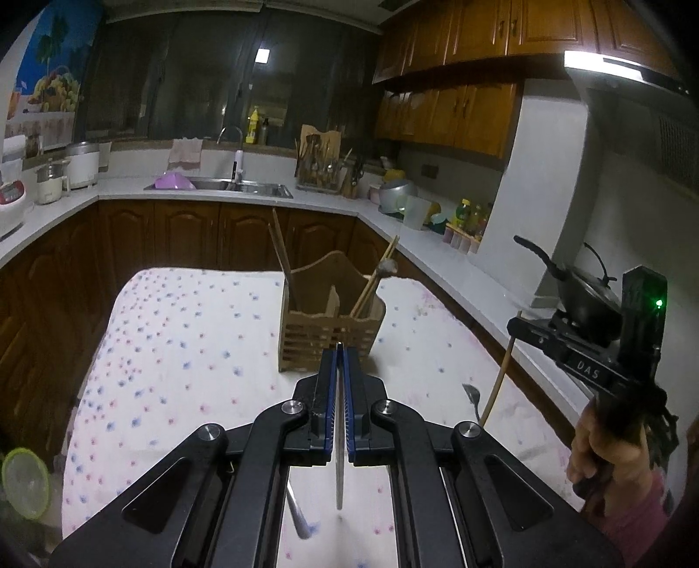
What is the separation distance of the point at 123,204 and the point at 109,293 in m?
0.553

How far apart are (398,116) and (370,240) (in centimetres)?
97.6

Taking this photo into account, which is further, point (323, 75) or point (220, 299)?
point (323, 75)

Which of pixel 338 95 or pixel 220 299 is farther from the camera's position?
pixel 338 95

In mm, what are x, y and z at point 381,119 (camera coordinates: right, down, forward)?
(331, -1240, 1712)

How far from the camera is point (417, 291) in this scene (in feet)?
2.484

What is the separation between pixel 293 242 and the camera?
1.406 metres

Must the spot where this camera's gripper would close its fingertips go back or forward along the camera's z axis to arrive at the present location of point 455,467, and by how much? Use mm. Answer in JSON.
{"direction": "back", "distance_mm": 76}

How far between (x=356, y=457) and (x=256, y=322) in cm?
47.2

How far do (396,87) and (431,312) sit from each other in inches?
65.52

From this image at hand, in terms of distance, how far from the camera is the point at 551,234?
694 millimetres

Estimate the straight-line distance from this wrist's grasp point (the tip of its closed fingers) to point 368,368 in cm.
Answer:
35.7

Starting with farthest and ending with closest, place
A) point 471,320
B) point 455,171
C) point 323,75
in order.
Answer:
point 323,75 → point 455,171 → point 471,320

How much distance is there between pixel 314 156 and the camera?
5.091 ft

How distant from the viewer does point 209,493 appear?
0.042 metres

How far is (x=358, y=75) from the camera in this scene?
5.310 feet

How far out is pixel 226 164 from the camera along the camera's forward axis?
1546mm

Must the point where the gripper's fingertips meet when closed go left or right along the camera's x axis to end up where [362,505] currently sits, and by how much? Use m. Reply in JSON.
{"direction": "right", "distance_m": 0.031}

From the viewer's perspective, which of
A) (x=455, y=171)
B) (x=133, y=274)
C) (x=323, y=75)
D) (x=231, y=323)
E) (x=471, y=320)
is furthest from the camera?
(x=323, y=75)

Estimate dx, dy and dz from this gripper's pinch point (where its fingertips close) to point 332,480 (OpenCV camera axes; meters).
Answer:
(-0.005, 0.199, 0.134)

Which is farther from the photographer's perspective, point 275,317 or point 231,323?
point 275,317

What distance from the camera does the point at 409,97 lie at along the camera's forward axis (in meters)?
1.381

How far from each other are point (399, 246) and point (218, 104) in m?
1.620

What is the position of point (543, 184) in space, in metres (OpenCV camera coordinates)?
(0.739, -0.367, 0.702)

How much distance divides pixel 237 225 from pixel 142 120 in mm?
1285

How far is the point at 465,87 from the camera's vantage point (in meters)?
0.931

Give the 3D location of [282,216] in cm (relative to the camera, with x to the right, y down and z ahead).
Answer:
(-27.3, -35.4, 132.0)
